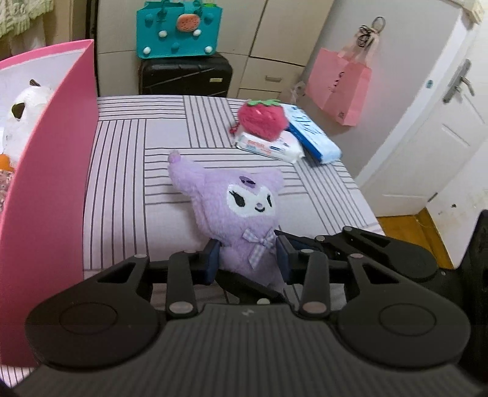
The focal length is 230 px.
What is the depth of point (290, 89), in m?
1.118
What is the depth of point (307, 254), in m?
0.102
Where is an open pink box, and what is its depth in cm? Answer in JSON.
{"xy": [52, 183], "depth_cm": 9.9}
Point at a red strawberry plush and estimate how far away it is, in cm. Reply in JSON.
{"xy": [262, 119], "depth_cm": 24.3}
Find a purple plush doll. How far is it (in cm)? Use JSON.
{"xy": [244, 198], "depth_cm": 15.6}
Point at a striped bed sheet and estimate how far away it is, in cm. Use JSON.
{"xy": [137, 153], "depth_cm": 22.5}
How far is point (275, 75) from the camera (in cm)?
106.2
